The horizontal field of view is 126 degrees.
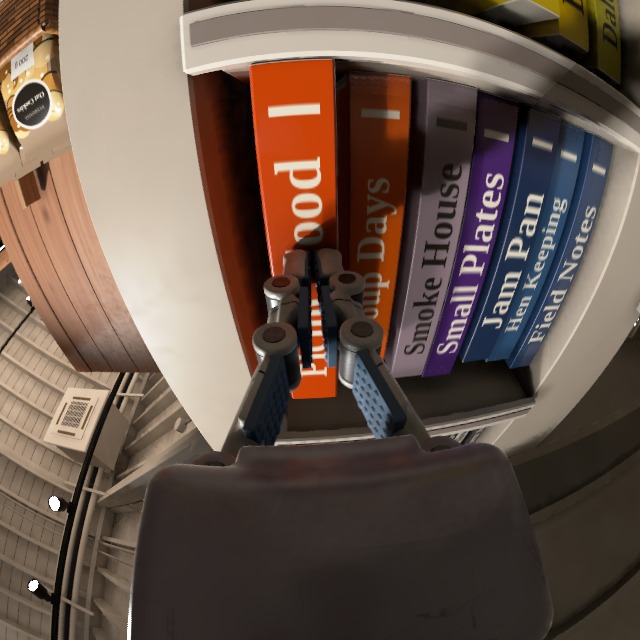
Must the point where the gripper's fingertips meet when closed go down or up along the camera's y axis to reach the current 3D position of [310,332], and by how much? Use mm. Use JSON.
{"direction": "down", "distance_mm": 21}

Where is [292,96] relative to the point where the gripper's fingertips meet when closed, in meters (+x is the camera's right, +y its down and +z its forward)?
(-0.009, -0.077, -0.042)

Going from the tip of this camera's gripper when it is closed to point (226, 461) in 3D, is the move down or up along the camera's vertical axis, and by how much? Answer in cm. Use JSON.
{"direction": "down", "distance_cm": 5.0}

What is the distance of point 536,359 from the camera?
0.912 feet

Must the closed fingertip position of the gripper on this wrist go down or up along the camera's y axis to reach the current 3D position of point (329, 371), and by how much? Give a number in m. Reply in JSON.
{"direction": "down", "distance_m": 0.053}

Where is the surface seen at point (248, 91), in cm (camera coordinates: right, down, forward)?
(-6.8, -21.6, 21.1)

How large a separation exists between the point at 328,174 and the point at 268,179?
0.090 ft

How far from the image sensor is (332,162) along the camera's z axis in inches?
4.61

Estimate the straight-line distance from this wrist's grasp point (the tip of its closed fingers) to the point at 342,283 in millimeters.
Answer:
24

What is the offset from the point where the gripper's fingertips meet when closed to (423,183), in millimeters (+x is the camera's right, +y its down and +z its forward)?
(65, -66, 16)

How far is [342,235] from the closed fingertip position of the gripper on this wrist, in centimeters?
8.9

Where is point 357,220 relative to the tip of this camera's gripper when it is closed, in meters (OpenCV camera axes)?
(0.026, -0.045, 0.034)

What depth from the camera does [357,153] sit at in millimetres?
146

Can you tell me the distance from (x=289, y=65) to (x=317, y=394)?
0.213 meters

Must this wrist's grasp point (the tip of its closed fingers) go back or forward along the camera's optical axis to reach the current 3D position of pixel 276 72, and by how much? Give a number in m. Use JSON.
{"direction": "back", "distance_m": 0.050}

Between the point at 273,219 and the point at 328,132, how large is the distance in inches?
1.93

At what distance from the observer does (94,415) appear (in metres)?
2.490

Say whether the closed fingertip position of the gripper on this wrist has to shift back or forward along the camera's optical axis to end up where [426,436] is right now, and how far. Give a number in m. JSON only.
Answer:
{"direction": "back", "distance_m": 0.066}

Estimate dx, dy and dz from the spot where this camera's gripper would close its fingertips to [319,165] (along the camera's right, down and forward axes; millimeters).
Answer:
(3, -53, -21)

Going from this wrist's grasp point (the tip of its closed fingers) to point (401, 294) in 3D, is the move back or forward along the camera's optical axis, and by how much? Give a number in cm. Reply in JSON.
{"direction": "forward", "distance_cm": 8.1}
